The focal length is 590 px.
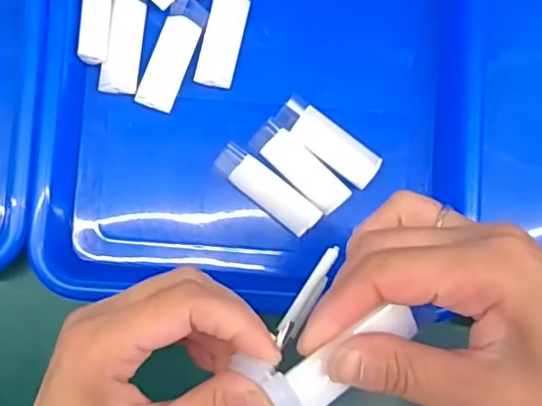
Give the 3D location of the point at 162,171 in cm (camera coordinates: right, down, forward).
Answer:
(-6.5, -1.9, 34.6)

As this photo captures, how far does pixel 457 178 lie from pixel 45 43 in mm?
245

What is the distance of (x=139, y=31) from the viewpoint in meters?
0.345

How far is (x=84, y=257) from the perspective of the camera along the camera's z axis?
0.332 m

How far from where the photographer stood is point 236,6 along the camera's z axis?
352 millimetres

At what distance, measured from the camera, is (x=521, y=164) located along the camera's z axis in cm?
50.0

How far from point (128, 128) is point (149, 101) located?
0.80 inches

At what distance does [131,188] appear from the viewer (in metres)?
0.343

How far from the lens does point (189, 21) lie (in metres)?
0.348

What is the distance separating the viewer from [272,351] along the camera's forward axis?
216mm

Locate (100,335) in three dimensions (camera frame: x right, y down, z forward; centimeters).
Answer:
(-6.1, 4.8, 20.5)

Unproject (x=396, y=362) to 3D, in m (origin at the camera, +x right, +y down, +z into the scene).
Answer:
(0.043, 0.056, 0.208)

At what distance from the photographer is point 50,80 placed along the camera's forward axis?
12.48 inches

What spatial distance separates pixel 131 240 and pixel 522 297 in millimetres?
215

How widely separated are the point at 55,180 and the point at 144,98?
0.071 m

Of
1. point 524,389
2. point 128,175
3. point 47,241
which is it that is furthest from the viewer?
point 128,175

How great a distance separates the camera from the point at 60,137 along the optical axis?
322 millimetres

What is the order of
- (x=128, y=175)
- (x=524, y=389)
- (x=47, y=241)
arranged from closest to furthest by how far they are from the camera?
(x=524, y=389) < (x=47, y=241) < (x=128, y=175)

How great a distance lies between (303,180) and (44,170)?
147 mm

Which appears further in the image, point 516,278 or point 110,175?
point 110,175

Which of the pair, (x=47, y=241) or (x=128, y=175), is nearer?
(x=47, y=241)

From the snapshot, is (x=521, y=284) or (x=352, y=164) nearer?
(x=521, y=284)

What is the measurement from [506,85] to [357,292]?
14.04 inches
